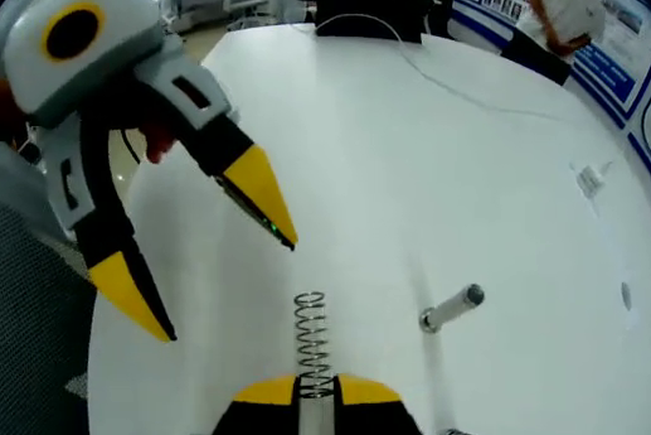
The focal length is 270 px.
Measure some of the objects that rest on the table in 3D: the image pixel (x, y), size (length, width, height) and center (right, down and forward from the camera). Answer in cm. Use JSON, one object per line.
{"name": "silver metal rod", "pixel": [431, 320], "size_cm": [1.2, 1.2, 5.9], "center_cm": [7.0, 5.2, 13.3]}

